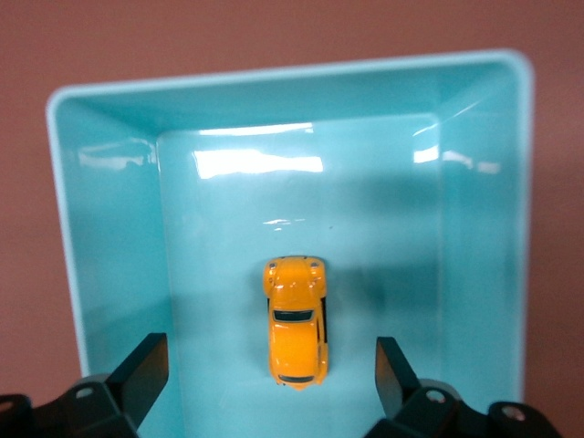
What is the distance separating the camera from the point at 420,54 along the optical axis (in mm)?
256

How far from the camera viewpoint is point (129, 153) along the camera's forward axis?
248mm

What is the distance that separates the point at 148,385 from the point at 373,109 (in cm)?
21.2

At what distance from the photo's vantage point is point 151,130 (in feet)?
0.868

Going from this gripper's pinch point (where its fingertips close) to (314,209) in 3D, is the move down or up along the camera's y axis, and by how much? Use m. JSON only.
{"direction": "up", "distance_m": 0.073}

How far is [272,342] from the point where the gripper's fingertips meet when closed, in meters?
0.095

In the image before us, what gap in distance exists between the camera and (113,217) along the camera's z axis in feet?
0.758

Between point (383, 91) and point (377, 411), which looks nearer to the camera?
point (383, 91)

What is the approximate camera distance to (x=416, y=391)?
11.0 centimetres

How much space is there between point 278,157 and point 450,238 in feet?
0.464

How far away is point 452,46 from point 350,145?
0.100 metres

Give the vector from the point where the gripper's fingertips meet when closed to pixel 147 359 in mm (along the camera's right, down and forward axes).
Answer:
(-44, -12, -34)

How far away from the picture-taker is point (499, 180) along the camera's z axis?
191 millimetres

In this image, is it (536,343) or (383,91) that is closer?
(383,91)

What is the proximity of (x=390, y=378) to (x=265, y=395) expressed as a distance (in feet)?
0.678

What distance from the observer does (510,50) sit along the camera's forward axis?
0.823 ft

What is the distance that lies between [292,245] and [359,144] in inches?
3.70

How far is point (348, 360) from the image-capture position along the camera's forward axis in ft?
0.957

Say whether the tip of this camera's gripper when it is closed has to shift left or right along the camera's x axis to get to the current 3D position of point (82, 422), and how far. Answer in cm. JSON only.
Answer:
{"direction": "left", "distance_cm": 4.6}

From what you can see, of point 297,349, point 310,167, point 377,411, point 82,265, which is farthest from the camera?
point 377,411

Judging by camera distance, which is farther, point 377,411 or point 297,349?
point 377,411

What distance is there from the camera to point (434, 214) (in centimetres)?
26.8

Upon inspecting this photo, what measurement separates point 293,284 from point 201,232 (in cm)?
8.9

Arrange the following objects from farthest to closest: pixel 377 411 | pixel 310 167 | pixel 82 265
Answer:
pixel 377 411 > pixel 310 167 > pixel 82 265

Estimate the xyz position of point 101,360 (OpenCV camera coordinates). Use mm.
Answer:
(-118, 84, 214)

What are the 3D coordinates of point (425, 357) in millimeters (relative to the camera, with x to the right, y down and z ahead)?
(105, 108, 283)

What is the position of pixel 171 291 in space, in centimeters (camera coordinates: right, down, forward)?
(-10.4, 5.8, 29.6)
